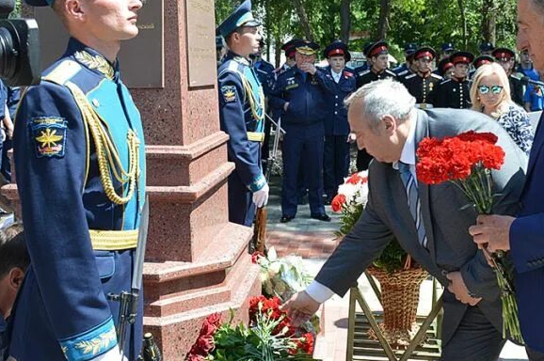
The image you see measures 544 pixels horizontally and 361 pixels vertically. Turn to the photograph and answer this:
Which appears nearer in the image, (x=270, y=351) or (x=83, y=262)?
(x=83, y=262)

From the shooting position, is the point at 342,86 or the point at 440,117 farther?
the point at 342,86

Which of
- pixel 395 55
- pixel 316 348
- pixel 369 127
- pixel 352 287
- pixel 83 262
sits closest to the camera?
pixel 83 262

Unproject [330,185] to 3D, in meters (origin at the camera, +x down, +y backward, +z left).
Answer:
(0.08, -11.59, -0.90)

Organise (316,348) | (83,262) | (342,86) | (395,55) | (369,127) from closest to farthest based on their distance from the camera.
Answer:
(83,262) → (369,127) → (316,348) → (342,86) → (395,55)

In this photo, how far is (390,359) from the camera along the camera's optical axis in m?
3.97

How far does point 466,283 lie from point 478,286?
6cm

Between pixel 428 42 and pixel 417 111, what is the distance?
1171 inches

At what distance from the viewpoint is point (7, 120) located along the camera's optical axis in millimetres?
9615

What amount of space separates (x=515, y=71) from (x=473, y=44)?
56.0 feet

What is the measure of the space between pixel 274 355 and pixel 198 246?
659 mm

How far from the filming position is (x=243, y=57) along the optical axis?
238 inches

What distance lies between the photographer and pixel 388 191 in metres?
3.55

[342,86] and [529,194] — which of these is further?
[342,86]

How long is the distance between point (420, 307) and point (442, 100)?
6052mm

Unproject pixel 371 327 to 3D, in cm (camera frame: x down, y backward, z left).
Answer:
(78, -405, -53)

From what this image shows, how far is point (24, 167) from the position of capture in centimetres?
244

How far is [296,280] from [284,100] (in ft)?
18.8

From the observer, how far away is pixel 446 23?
99.9 feet

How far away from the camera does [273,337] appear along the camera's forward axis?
12.8 feet

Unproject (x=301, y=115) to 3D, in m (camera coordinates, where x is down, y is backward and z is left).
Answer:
(-0.88, -10.22, -0.40)

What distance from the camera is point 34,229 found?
94.9 inches

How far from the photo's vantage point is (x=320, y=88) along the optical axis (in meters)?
10.6
